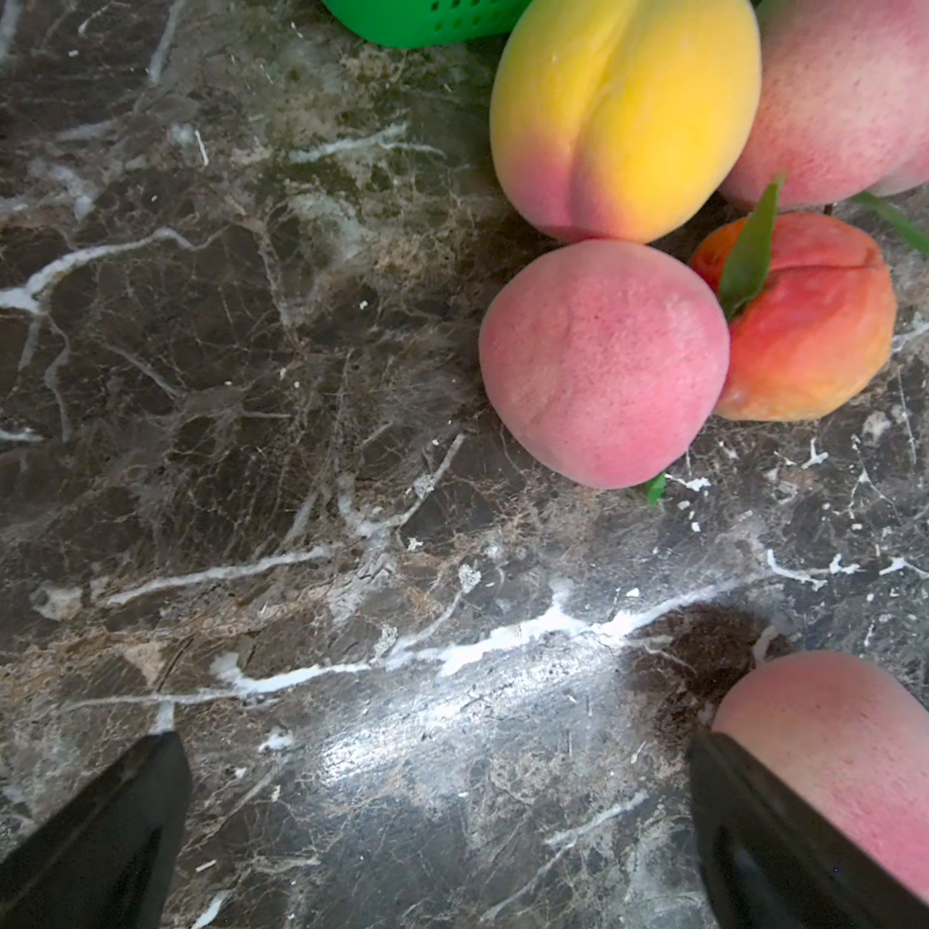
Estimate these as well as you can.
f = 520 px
<question>lateral/vertical alignment correction for the basket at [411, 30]
Use m. Format: JSON Positive means left and up.</question>
<answer>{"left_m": 0.008, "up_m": 0.134}</answer>
<question>Would moving the gripper 0.07 metres in its pointing direction leave it still before the basket? Format: JSON</question>
<answer>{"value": true}</answer>
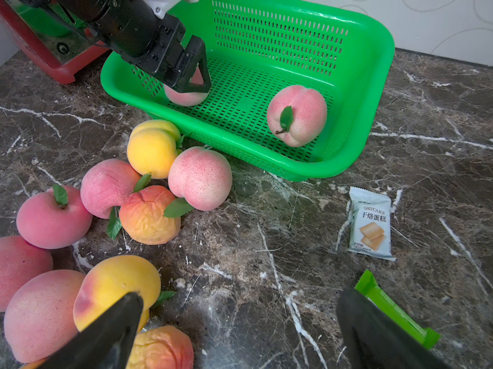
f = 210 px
<question>lateral/vertical alignment correction for the green basket at [278, 44]
Use m. Format: JSON Positive means left and up.</question>
<answer>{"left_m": -0.063, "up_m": 0.130}</answer>
<question>Would moving the gripper 0.8 metres in its pointing direction leave it still before the green basket at [278, 44]? Format: JSON</question>
<answer>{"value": false}</answer>
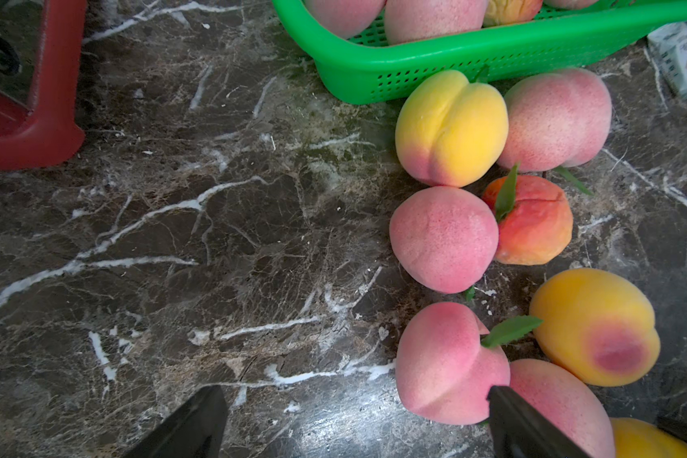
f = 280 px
<question>Would moving the gripper 0.054 metres in its pointing direction leave it still before the peach at [598, 337]? Format: JSON</question>
<answer>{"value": true}</answer>
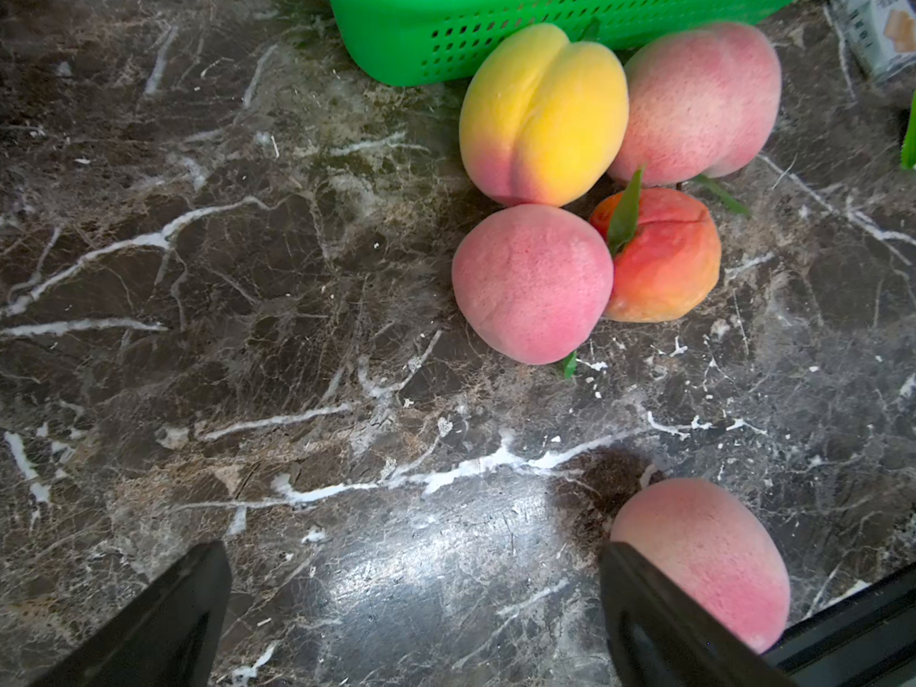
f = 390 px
<question>Would moving the gripper 0.08 metres in its pointing direction leave it still before the basket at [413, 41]? Format: JSON</question>
<answer>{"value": true}</answer>
